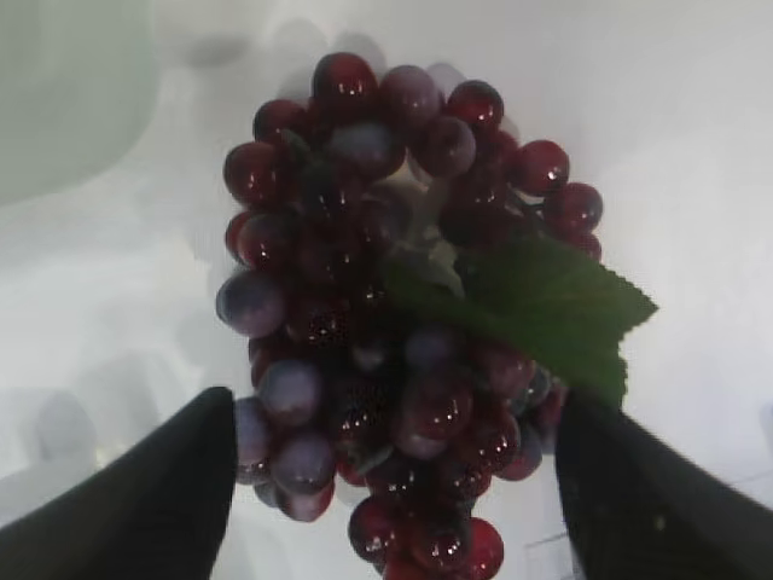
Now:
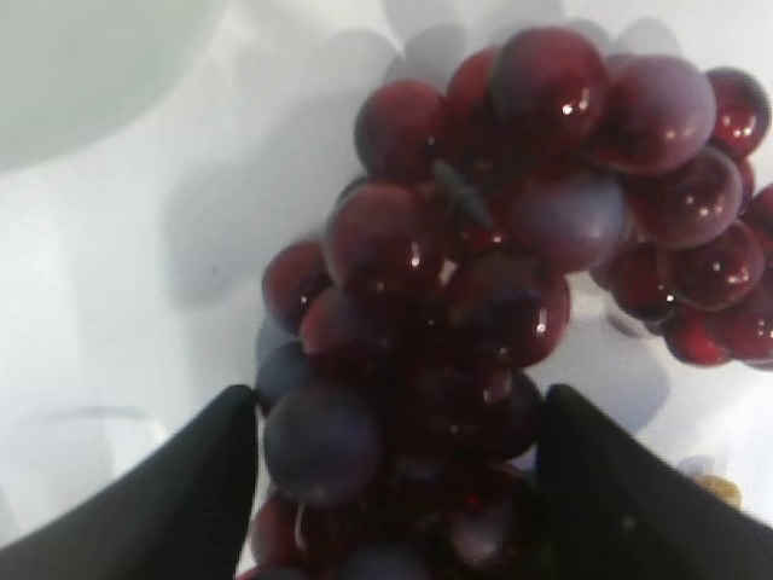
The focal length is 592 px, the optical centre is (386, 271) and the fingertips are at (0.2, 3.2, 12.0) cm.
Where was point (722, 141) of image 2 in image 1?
[470, 121]
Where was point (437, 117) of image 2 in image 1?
[297, 116]
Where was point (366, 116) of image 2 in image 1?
[259, 115]
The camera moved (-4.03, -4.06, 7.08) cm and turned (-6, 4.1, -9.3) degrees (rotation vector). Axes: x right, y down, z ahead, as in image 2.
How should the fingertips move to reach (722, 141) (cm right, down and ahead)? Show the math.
In image 1: (470, 121)
Lens distortion: small
With the camera's turn undone = (470, 121) rotated by (6, -4.1, 9.3) degrees = (458, 68)
Disparity in x = 458 − 722 = -264 px
Pixels from centre = 458 − 386 = 72 px
Depth = (focal length × move right − pixels from centre × move ahead) / disparity = (592 × (-4.03) − 72 × 7.08) / (-264) = (-2385.76 − 509.76) / (-264) = -2895.52 / (-264) = 11.0 cm
Right of the camera = (x − centre x) × depth / focal length = (722 − 386) × 11.0 / 592 = 6.2 cm
Down from the camera = (y − centre y) × depth / focal length = (141 − 271) × 11.0 / 592 = -2.4 cm
From the fingertips = (right, down, depth) − fingertips = (6.2, -2.4, 11.0) − (0.2, 3.2, 12.0) = (6.0, -5.6, -1.0) cm
Would closing now pinch that exact spot? no
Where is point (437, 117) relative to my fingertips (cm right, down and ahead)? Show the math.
In image 1: (297, 116)
Lens distortion: small
With the camera's turn undone = (297, 116) rotated by (6, -4.1, 9.3) degrees = (282, 29)
Disparity in x = 282 − 437 = -155 px
Pixels from centre = 282 − 386 = -104 px
Depth = (focal length × move right − pixels from centre × move ahead) / disparity = (592 × (-4.03) − (-104) × 7.08) / (-155) = (-2385.76 − (-736.32)) / (-155) = -1649.44 / (-155) = 10.6 cm
Right of the camera = (x − centre x) × depth / focal length = (437 − 386) × 10.6 / 592 = 0.9 cm
Down from the camera = (y − centre y) × depth / focal length = (117 − 271) × 10.6 / 592 = -2.8 cm
From the fingertips = (right, down, depth) − fingertips = (0.9, -2.8, 10.6) − (0.2, 3.2, 12.0) = (0.7, -6.0, -1.4) cm
Would closing now pinch that exact spot? no
